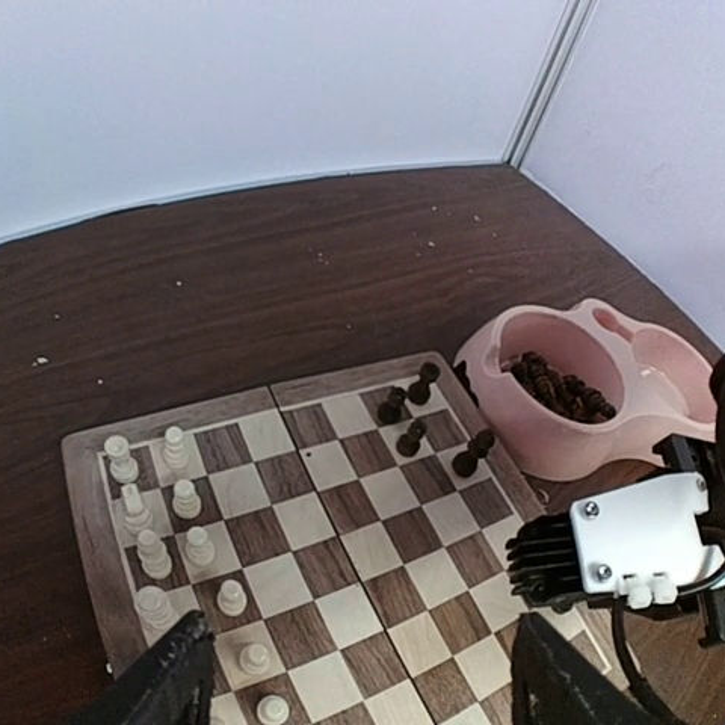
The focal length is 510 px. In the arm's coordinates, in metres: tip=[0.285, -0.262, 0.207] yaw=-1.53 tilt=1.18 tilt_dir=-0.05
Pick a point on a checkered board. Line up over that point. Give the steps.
Checkered board: at (364, 552)
Where the gripper would land: (289, 710)
Offset right in the picture ≈ 0.037 m
Offset up in the picture ≈ 0.095 m
Picture right, in the arm's axes = (cos(yaw), sin(yaw)) = (cos(-1.53), sin(-1.53)) = (0.041, -0.999)
Picture up, in the arm's axes = (-sin(yaw), cos(yaw)) = (0.999, 0.041)
Move = offset right × picture right + offset up × picture up = 0.037 × (0.041, -0.999) + 0.095 × (0.999, 0.041) = (0.096, -0.033) m
Goal = tip + move = (0.285, -0.262) + (0.096, -0.033) = (0.381, -0.295) m
Length of the move = √(0.096² + (-0.033)²) = 0.102 m
Lined up before the move (within 0.02 m)? 0.102 ≥ 0.02, so no
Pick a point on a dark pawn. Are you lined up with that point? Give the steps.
Dark pawn: at (417, 393)
Where the gripper would land: (289, 710)
Offset right in the picture ≈ 0.072 m
Offset up in the picture ≈ 0.213 m
Picture right, in the arm's axes = (cos(yaw), sin(yaw)) = (cos(-1.53), sin(-1.53)) = (0.041, -0.999)
Picture up, in the arm's axes = (-sin(yaw), cos(yaw)) = (0.999, 0.041)
Move = offset right × picture right + offset up × picture up = 0.072 × (0.041, -0.999) + 0.213 × (0.999, 0.041) = (0.216, -0.063) m
Goal = tip + move = (0.285, -0.262) + (0.216, -0.063) = (0.501, -0.325) m
Length of the move = √(0.216² + (-0.063)²) = 0.225 m
Lined up (within 0.02 m)? 0.225 ≥ 0.02, so no
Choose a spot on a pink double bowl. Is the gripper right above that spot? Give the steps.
Pink double bowl: at (549, 441)
Where the gripper would land: (289, 710)
Offset right in the picture ≈ 0.174 m
Offset up in the picture ≈ 0.186 m
Picture right, in the arm's axes = (cos(yaw), sin(yaw)) = (cos(-1.53), sin(-1.53)) = (0.041, -0.999)
Picture up, in the arm's axes = (-sin(yaw), cos(yaw)) = (0.999, 0.041)
Move = offset right × picture right + offset up × picture up = 0.174 × (0.041, -0.999) + 0.186 × (0.999, 0.041) = (0.193, -0.166) m
Goal = tip + move = (0.285, -0.262) + (0.193, -0.166) = (0.478, -0.428) m
Length of the move = √(0.193² + (-0.166)²) = 0.255 m
Lined up (within 0.02 m)? 0.255 ≥ 0.02, so no
